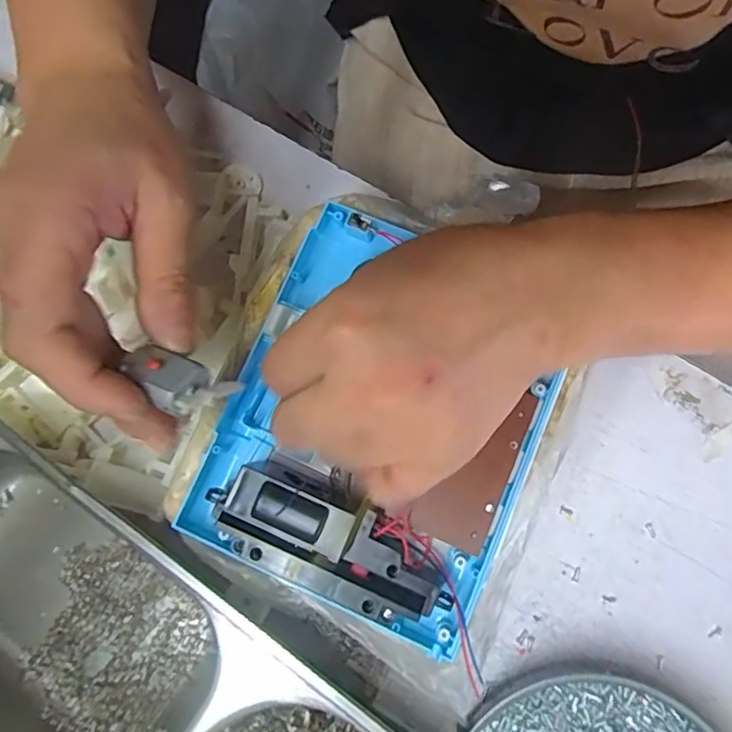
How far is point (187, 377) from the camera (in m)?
0.190
